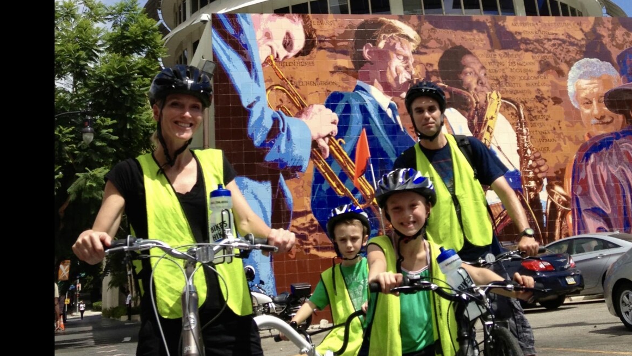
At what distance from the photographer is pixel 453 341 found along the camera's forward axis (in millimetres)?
3725

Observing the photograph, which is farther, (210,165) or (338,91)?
(338,91)

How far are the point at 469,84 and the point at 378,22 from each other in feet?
11.0

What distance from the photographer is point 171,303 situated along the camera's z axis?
3293 mm

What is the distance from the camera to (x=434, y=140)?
4.67m

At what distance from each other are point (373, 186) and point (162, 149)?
1783cm

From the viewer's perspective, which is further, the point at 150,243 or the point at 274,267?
the point at 274,267

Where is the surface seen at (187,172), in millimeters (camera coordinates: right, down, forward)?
(-620, -29, 3639)

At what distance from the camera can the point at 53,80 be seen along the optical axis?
125 inches

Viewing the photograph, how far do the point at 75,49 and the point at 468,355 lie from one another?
19903 millimetres

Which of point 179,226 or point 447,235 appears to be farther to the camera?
point 447,235

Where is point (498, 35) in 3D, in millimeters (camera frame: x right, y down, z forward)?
(5683, -4438, 23267)

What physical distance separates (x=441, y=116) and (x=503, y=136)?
18505 millimetres

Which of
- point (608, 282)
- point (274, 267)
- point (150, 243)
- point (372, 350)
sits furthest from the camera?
point (274, 267)

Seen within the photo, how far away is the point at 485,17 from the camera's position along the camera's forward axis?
23.3 m

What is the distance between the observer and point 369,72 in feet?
73.2

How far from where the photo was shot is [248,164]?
69.7ft

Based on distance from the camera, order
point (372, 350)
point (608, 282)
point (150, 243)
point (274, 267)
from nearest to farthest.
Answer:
point (150, 243), point (372, 350), point (608, 282), point (274, 267)

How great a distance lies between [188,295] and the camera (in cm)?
320

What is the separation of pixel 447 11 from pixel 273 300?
25.5m

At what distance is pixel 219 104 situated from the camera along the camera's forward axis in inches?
843

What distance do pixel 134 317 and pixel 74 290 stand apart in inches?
1214

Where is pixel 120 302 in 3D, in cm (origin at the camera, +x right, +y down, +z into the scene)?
(-1470, 937, 5664)
